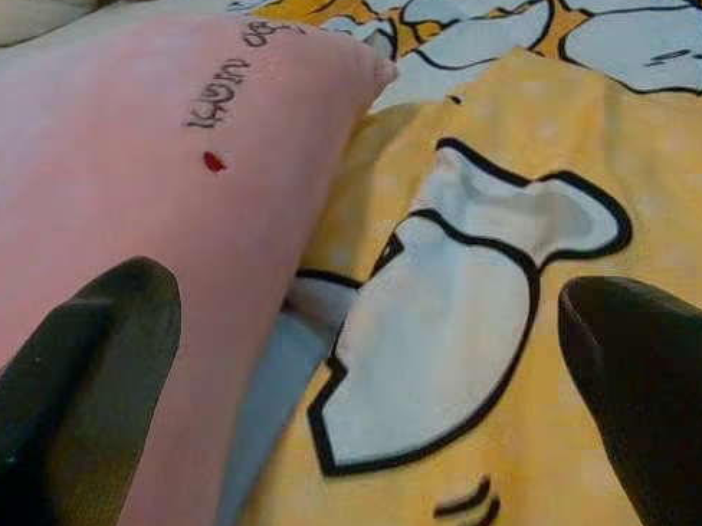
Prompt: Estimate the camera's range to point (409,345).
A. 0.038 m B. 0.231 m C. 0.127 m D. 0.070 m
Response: B

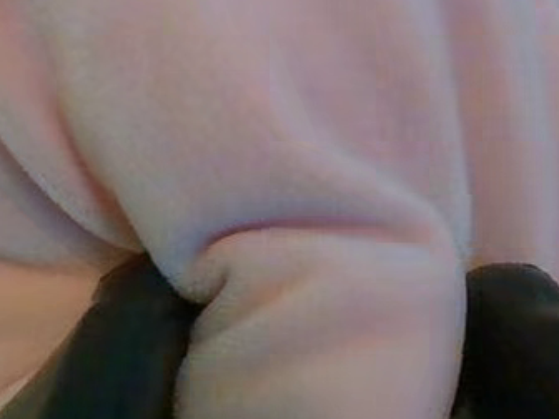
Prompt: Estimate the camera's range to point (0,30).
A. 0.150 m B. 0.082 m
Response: B

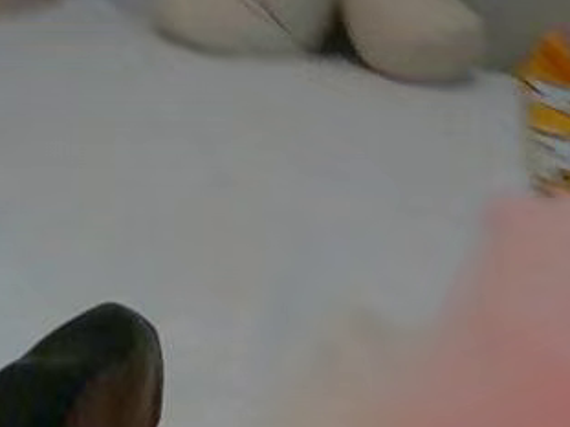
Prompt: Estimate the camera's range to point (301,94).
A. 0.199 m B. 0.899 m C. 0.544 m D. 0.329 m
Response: B

